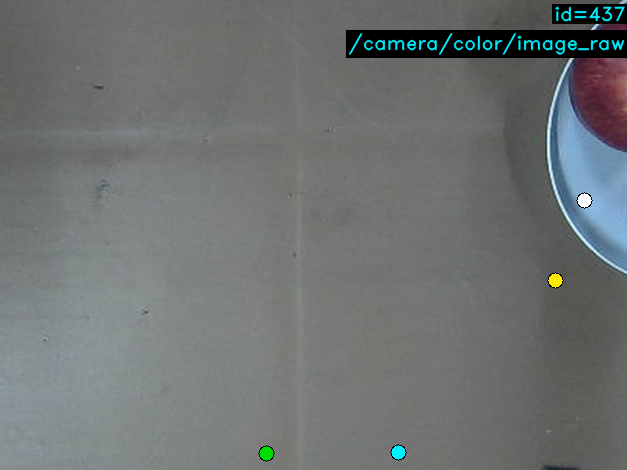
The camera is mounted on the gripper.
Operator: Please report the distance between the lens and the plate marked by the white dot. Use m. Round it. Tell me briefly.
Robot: Roughly 0.45 m.
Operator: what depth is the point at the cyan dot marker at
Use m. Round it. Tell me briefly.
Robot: About 0.47 m.
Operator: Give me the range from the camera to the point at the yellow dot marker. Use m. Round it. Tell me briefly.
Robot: 0.46 m or so.
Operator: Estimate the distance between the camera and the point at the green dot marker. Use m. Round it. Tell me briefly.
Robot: 0.47 m.
